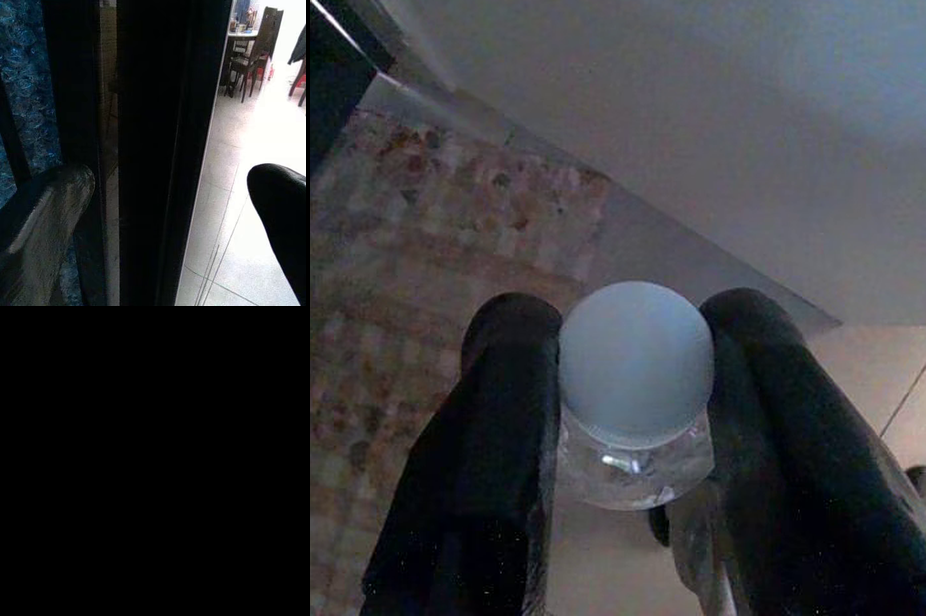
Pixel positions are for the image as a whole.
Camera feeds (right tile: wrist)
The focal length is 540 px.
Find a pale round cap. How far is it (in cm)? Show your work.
Pixel: (636, 365)
Edges: (635, 282), (635, 447)
Size in pixels = 447 - 282 = 165 px
Real size ≈ 2.8 cm
Distance = focal length × real size / size in pixels = 540 × 2.8 / 165 = 9.2 cm
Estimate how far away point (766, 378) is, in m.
0.07
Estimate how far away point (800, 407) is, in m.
0.07
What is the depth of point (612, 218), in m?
0.67
